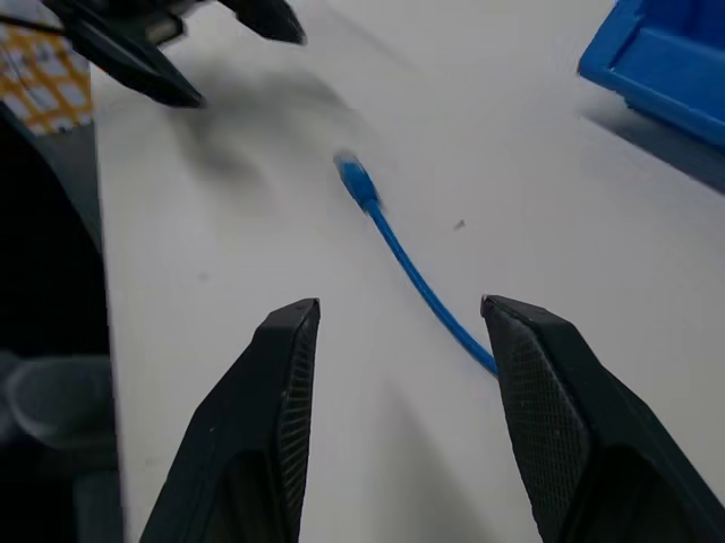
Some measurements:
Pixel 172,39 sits twenty-four centimetres from the camera.
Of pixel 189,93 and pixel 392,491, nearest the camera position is pixel 392,491.
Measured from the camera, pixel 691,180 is twenty centimetres away.
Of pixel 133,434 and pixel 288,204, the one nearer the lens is pixel 133,434.
